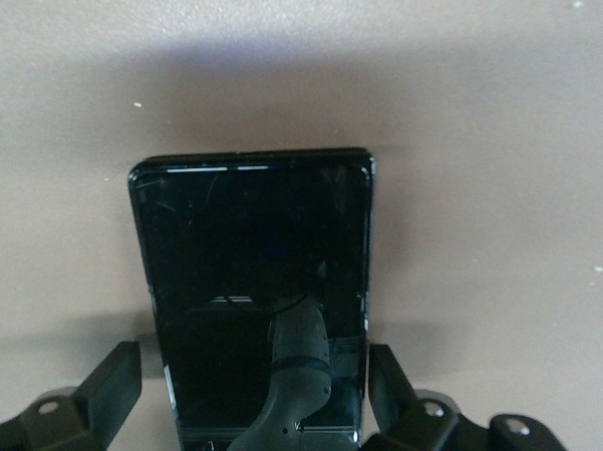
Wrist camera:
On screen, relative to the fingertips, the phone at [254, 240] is higher.
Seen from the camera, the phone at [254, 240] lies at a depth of 116 mm.
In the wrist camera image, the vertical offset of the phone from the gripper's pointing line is 57 mm up.
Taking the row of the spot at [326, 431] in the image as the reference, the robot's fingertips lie above it.
